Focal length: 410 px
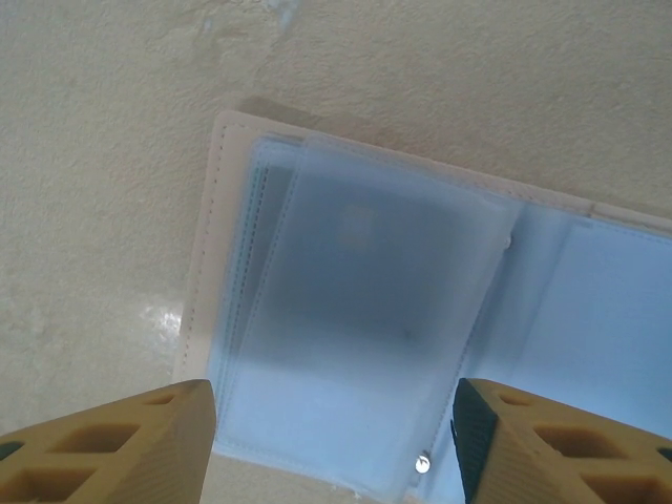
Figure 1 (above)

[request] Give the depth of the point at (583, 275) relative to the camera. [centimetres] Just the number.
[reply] 11
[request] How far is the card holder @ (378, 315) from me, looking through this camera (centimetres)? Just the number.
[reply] 12
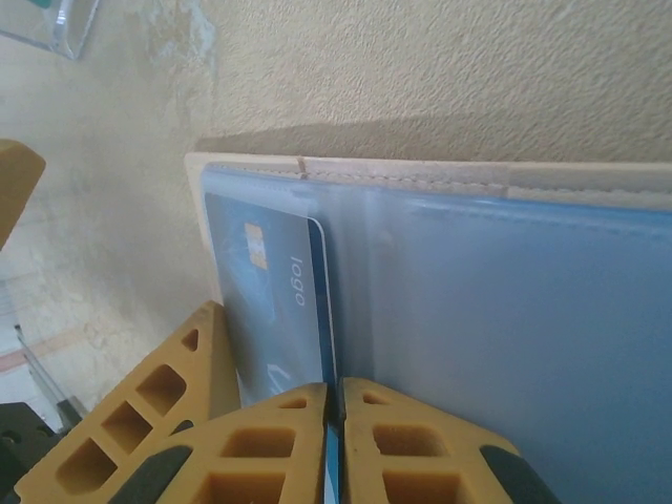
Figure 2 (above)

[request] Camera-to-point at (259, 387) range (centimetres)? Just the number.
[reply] 13
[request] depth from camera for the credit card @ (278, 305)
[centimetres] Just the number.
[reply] 11
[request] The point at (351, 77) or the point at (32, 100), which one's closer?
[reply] point at (351, 77)
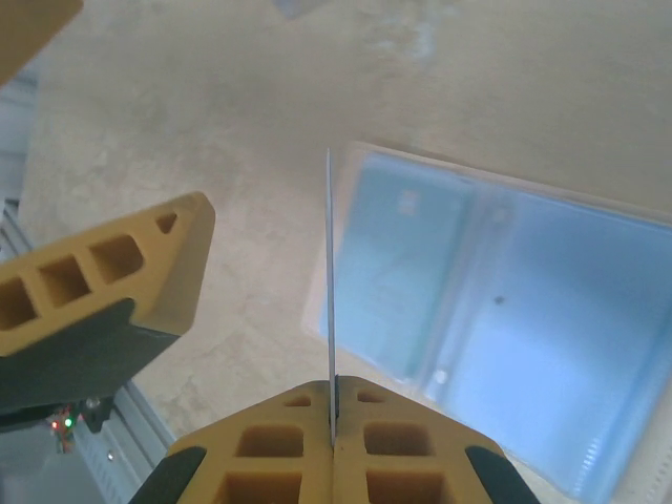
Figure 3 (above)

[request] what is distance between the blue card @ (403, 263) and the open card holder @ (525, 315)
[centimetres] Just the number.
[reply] 6
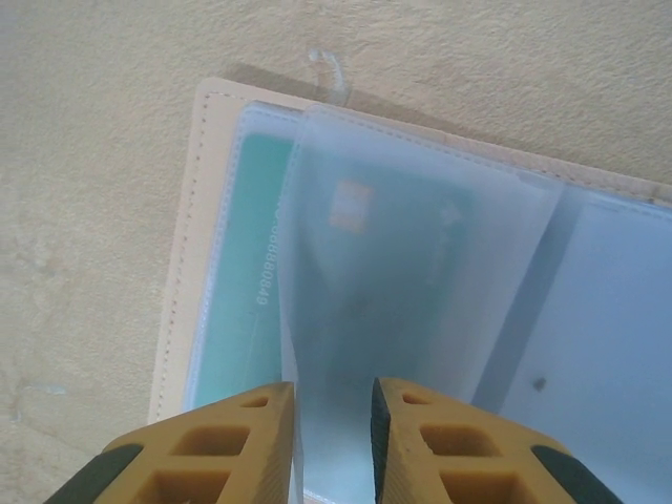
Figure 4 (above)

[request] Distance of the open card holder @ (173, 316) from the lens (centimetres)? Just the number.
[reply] 12
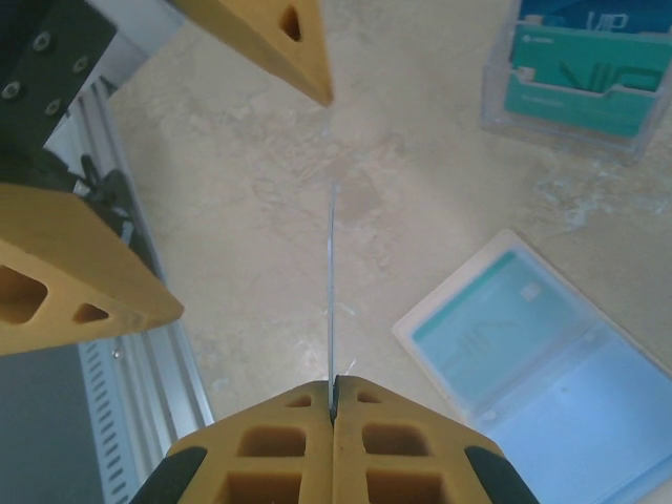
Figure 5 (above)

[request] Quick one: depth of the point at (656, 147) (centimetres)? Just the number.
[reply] 26
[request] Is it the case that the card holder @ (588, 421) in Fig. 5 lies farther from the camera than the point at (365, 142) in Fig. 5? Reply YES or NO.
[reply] NO
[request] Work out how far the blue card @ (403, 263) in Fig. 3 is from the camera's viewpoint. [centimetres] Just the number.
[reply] 19
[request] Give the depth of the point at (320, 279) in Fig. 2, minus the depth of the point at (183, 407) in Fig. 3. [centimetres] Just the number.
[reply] -21
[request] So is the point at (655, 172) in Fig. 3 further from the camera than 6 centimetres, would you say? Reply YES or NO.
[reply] YES
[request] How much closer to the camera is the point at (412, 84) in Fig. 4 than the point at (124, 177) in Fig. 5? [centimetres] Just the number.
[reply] 41
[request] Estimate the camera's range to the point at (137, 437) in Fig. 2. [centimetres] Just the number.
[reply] 11
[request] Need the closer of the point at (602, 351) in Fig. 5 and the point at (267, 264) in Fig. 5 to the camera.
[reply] point at (602, 351) in Fig. 5
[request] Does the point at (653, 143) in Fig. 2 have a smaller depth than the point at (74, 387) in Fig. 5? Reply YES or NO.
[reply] YES
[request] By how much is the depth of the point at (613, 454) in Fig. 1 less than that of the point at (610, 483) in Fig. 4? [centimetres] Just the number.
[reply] 3
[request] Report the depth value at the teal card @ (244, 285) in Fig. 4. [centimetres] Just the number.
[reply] 11
